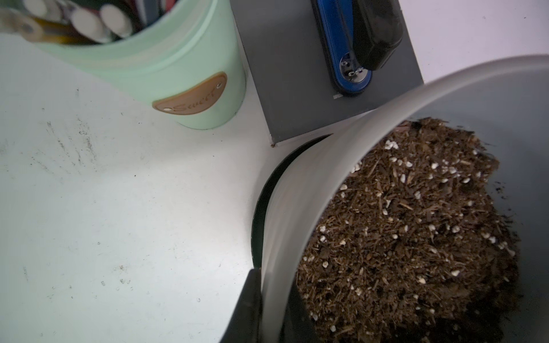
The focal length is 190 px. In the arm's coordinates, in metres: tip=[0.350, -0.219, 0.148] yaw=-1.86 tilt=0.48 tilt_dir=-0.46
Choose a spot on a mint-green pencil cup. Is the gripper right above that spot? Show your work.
Mint-green pencil cup: pixel (176, 66)
Spot straight below the gripper: (271, 278)
Gap right in the image ~ -0.049 m
Gap up in the image ~ 0.102 m
Image right, in the arm's axes = (cos(yaw), sin(yaw)) = (cos(-1.86), sin(-1.86)) = (-0.285, -0.958)
Image up, in the arm's axes = (-sin(yaw), cos(yaw)) = (0.958, -0.285)
Move = gap right * image right + gap up * image up = -0.049 * (-0.285, -0.958) + 0.102 * (0.958, -0.285) = (0.112, 0.018) m
Goal = tip + move = (0.350, -0.219) + (0.112, 0.018) = (0.462, -0.201) m
Distance to move = sqrt(0.112**2 + 0.018**2) = 0.113 m
Lined up (within 0.02 m)? 0.113 >= 0.02, so no
